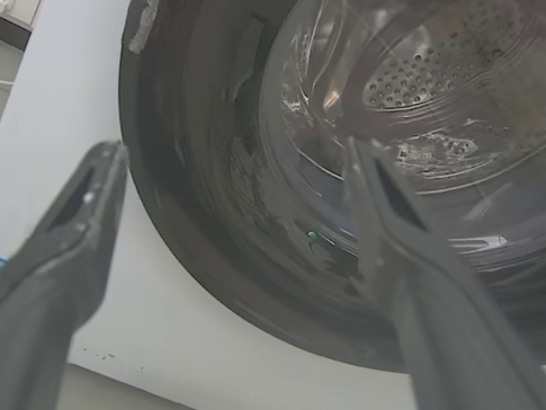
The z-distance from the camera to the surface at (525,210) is 489 mm.
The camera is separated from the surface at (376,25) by 421 mm.
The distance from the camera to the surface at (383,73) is 450 mm.
